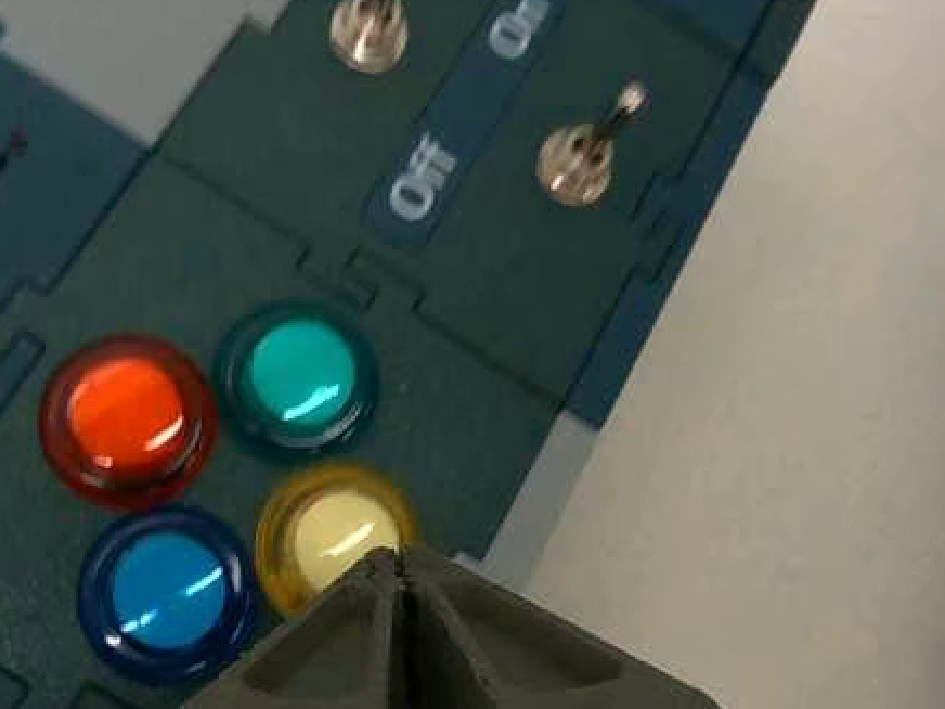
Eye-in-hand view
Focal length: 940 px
For the red button at [126, 419] to come late in a sideways sweep across the picture, which side should the sweep start on, left or right?
Options: left | right
-> right
If the robot kept only the left half of the image, would the red button at [126, 419] still be visible?
Options: yes | no
-> yes
If a horizontal line swept up the image from its bottom edge, which would it touch first, the red button at [126, 419] or the blue button at [167, 590]?
Options: the red button | the blue button
-> the blue button
